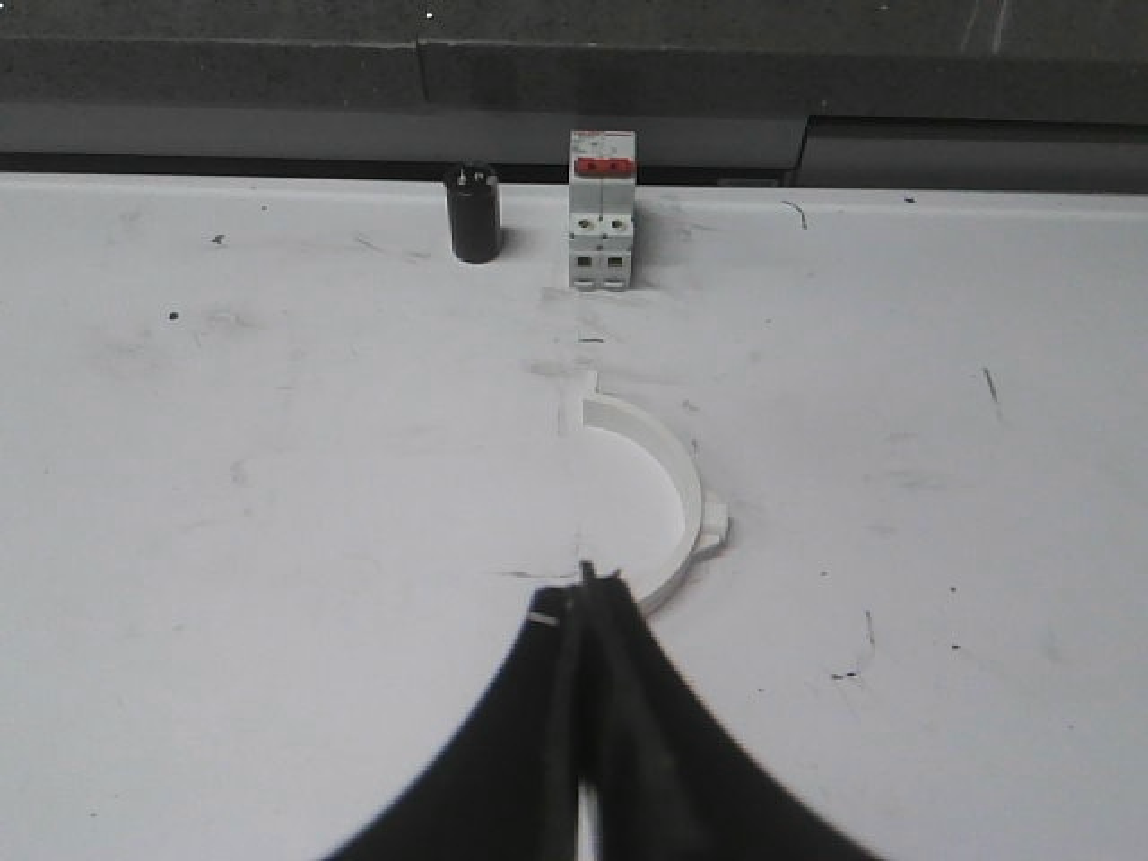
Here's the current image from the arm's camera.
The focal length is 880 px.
Prompt: Using the camera axes x forward, y left, z up, what are the x, y, z coordinates of the breaker in mm?
Response: (468, -19, 134)

Prompt: Using the camera axes x forward, y left, z up, what are the x, y, z coordinates of the black cylinder in mm?
Response: (485, 53, 124)

